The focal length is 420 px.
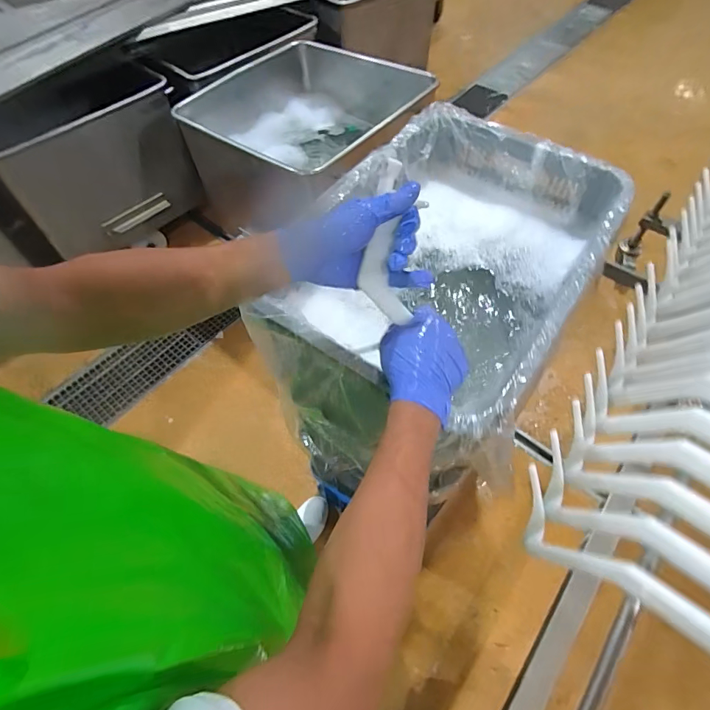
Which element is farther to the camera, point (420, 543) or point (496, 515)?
point (496, 515)

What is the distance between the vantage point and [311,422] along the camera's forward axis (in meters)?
0.712

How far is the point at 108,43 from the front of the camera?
5.069 ft

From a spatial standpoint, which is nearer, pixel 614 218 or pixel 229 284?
pixel 229 284

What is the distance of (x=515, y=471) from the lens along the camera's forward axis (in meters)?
1.400

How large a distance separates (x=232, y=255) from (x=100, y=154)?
67.62 inches

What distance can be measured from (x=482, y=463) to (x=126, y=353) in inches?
58.38

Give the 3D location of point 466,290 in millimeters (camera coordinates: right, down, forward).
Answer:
(174, -101, 654)

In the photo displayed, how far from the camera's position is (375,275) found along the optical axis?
1.394ft

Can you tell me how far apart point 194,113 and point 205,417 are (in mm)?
1155

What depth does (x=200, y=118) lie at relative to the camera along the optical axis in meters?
1.608

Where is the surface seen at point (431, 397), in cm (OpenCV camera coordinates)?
(7.4, 4.1, 40.4)

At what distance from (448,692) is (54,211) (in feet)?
7.416

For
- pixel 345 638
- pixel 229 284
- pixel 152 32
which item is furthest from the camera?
pixel 152 32

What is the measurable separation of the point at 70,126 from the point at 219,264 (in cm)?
170.9

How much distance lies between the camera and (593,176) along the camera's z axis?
2.192 feet

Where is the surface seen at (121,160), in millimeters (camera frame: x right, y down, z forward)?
(-955, -795, 1716)

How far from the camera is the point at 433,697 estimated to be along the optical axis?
112.9cm

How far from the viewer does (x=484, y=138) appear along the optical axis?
0.732 meters

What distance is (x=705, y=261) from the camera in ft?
1.727

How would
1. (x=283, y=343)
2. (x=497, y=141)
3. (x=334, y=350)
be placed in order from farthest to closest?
1. (x=497, y=141)
2. (x=283, y=343)
3. (x=334, y=350)

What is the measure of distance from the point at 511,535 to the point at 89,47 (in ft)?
7.370
